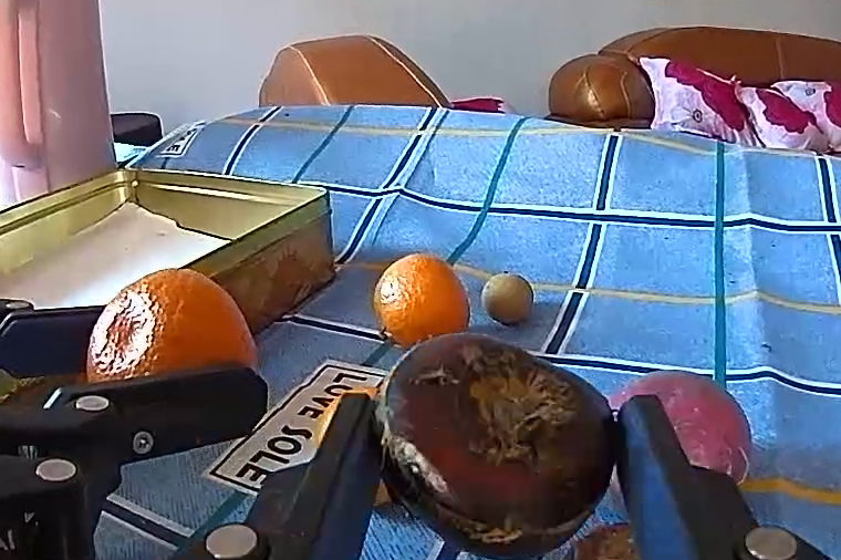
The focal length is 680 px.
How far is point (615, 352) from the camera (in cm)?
31.2
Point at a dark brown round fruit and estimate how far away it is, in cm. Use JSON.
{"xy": [496, 445], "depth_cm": 10.1}
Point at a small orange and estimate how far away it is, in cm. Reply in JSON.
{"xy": [422, 301], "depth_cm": 29.6}
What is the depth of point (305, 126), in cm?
56.3
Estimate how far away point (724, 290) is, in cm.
36.5
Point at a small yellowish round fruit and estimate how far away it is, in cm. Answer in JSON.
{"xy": [508, 296], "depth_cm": 33.8}
